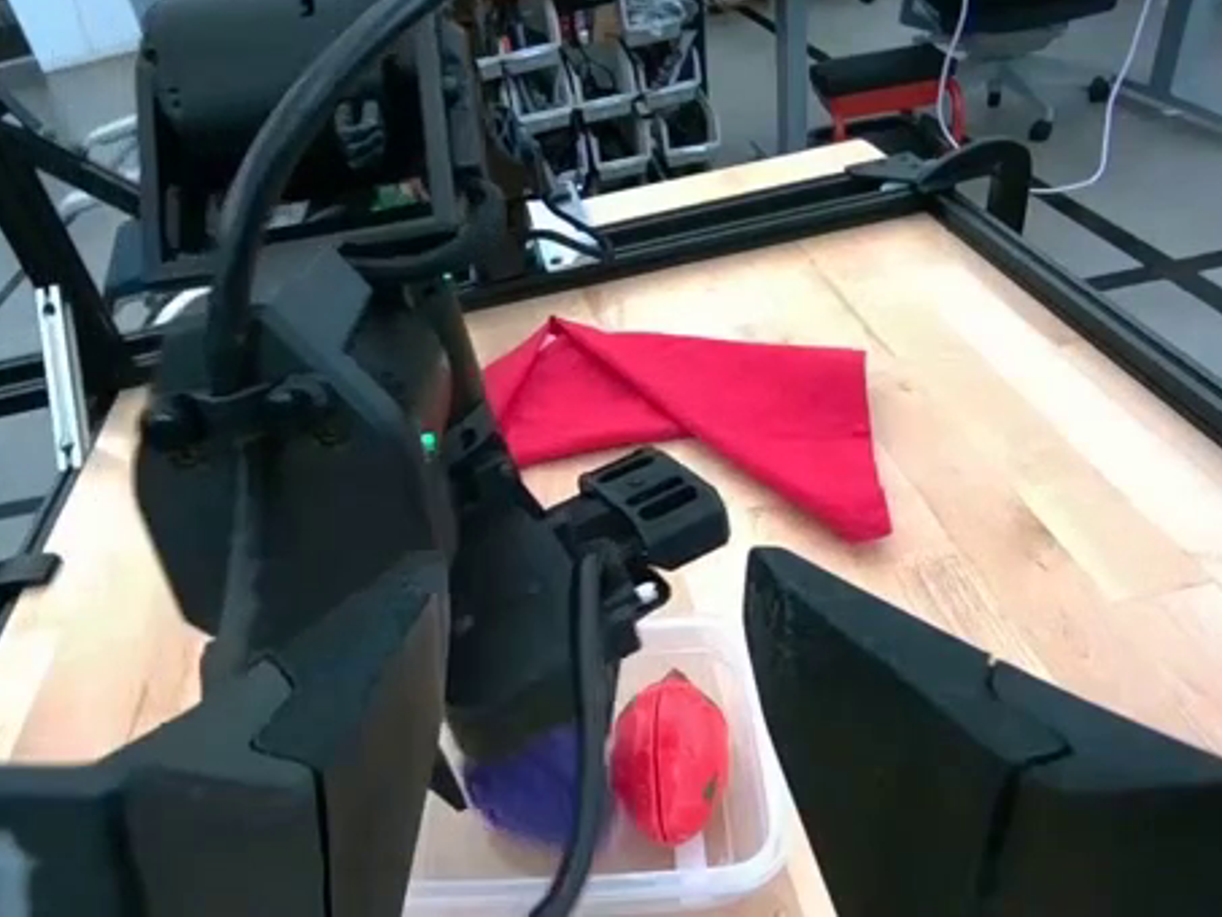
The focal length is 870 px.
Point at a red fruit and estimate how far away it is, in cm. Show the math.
Position in the image: (673, 729)
Edges: (623, 808), (719, 713)
Size in the image = √((719 − 623)² + (808 − 713)²) = 135 px
True size ≈ 5.4 cm
Distance = focal length × true size / size in the image = 870 × 5.4 / 135 = 34.8 cm
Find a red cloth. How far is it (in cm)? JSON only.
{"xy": [594, 389], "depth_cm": 61.9}
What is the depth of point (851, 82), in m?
2.876
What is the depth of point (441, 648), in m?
0.096
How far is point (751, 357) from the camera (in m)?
0.592
